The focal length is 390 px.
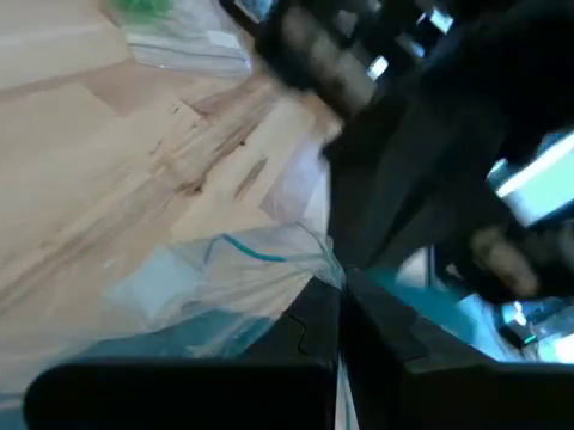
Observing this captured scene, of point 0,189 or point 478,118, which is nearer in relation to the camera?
point 478,118

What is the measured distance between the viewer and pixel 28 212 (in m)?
0.219

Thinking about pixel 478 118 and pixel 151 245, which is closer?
pixel 478 118

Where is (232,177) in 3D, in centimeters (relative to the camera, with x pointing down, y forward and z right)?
(-3.5, 36.2, -5.1)

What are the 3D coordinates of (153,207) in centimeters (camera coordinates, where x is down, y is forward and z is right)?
(-0.6, 28.0, -9.6)

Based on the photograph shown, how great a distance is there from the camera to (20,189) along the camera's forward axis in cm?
22.4

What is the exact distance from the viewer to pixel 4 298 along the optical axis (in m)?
0.185

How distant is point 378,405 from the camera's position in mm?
67

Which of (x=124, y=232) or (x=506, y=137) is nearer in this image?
(x=506, y=137)

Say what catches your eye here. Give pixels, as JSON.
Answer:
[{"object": "crinkled clear plastic bag", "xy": [219, 277]}]

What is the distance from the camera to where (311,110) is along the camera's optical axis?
59.5 centimetres

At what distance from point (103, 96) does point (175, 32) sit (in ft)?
0.636

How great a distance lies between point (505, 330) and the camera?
7.155 ft

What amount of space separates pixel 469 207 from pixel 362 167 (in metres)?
0.046

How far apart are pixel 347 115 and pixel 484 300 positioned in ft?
0.397

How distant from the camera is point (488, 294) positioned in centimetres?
19.8

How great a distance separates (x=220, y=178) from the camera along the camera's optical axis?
1.145ft

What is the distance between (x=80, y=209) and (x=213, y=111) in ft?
0.685
